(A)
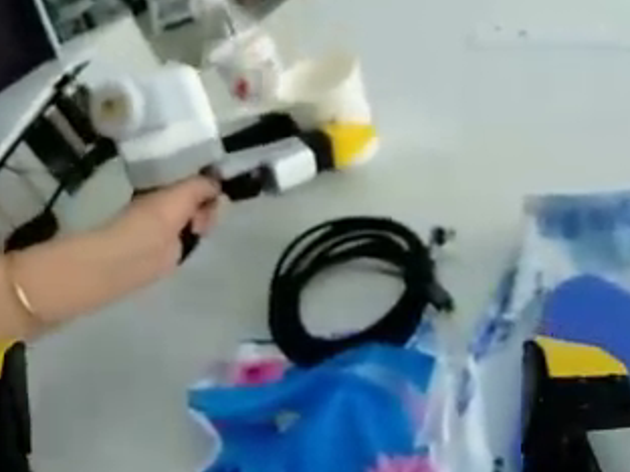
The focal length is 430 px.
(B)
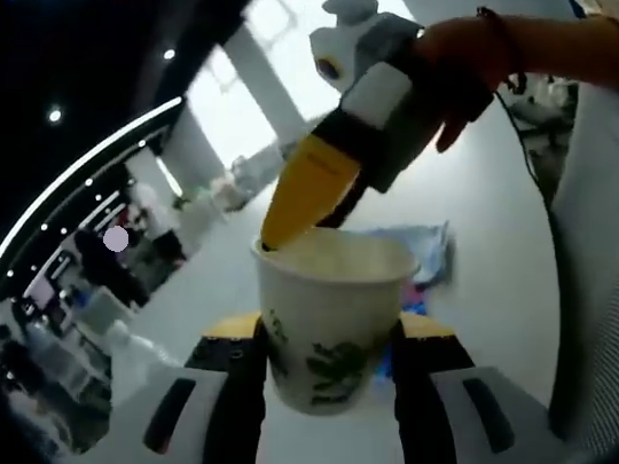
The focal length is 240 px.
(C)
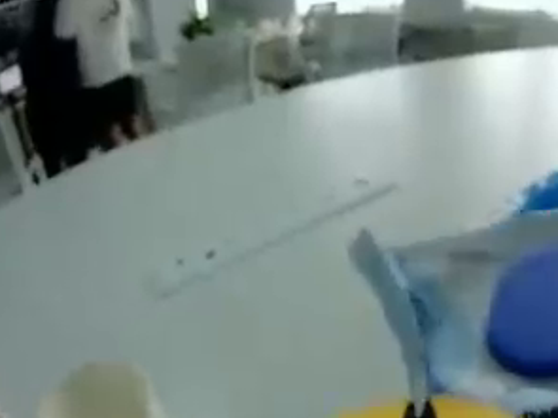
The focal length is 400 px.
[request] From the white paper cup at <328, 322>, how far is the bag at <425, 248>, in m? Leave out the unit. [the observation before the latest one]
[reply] 0.269
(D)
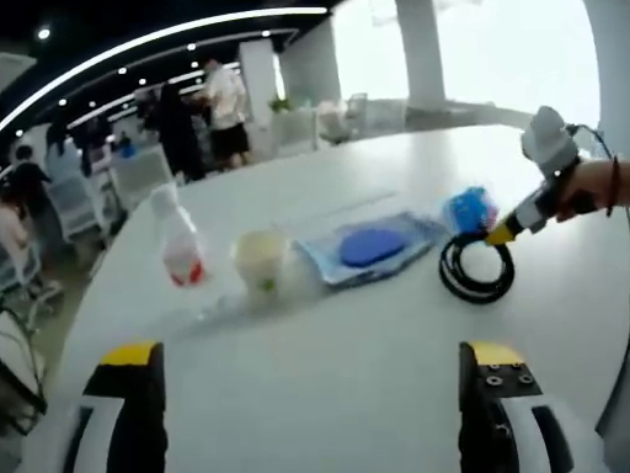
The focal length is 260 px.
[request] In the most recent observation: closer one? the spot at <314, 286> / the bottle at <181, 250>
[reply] bottle at <181, 250>
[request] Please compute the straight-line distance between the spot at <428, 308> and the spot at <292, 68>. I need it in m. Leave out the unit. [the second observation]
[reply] 2.884
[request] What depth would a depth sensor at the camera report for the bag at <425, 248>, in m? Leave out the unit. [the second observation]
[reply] 0.304
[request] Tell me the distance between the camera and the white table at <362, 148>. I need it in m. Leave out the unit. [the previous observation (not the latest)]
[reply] 0.572
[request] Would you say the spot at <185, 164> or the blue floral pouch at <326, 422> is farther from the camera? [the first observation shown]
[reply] spot at <185, 164>
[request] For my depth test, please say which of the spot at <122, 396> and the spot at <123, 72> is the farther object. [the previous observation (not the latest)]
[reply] spot at <123, 72>
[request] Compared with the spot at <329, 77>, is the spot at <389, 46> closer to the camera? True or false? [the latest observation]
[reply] True
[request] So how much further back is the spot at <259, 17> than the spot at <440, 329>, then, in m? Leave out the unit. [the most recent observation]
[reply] 3.273
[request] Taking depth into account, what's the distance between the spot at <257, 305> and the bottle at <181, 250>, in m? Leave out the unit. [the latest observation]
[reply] 0.118
